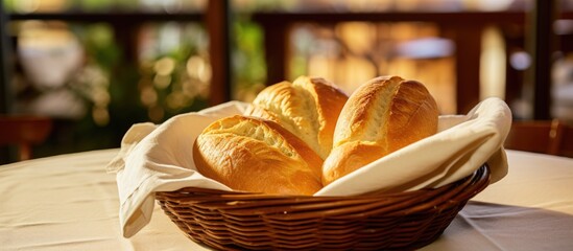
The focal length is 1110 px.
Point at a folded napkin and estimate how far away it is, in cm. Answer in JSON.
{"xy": [388, 173], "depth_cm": 83.4}
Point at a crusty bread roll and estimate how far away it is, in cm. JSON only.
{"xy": [257, 157], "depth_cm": 88.0}
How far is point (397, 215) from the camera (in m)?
0.821
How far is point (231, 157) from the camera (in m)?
0.894
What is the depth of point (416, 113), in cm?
92.3
